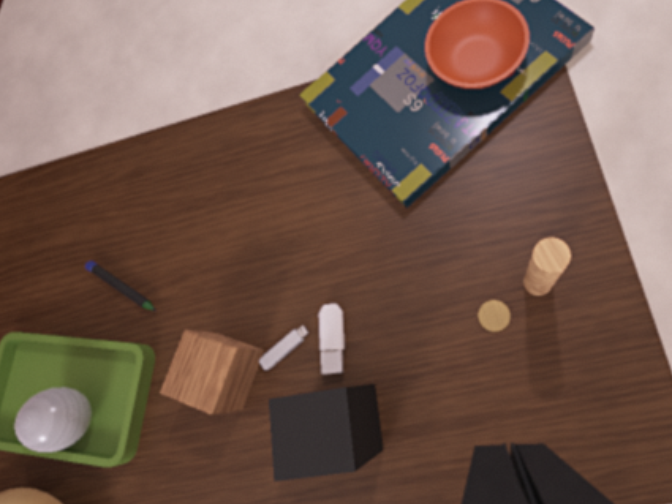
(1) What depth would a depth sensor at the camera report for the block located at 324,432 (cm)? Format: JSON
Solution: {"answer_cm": 29.1}
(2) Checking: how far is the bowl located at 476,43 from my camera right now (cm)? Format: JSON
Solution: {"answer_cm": 38.5}
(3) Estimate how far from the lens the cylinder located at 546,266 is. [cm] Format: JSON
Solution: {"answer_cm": 25.9}
